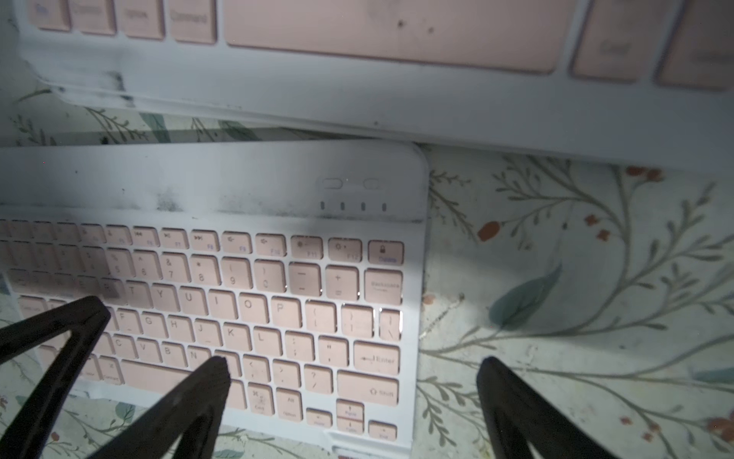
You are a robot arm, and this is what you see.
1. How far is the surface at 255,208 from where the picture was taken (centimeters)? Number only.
11
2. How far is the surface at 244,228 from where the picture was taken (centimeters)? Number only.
12
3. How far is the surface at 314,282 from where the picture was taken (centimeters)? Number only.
12
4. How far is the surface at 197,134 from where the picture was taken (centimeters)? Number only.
11
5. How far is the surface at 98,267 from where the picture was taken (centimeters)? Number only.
14
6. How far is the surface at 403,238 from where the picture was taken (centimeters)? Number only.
10
